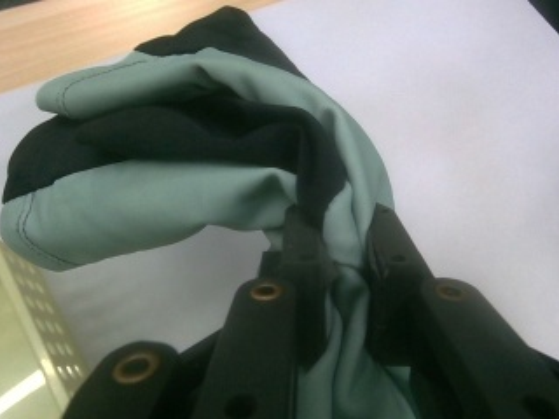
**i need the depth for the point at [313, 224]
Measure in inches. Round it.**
Roughly 4 inches

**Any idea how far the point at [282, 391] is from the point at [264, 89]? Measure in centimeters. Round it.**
Roughly 8 centimeters

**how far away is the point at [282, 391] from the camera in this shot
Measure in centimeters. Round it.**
Roughly 5 centimeters

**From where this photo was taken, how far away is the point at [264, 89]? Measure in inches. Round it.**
Roughly 4 inches

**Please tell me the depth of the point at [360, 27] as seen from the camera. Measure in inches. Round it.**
Roughly 16 inches

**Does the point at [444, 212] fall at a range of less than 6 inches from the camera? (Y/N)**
N

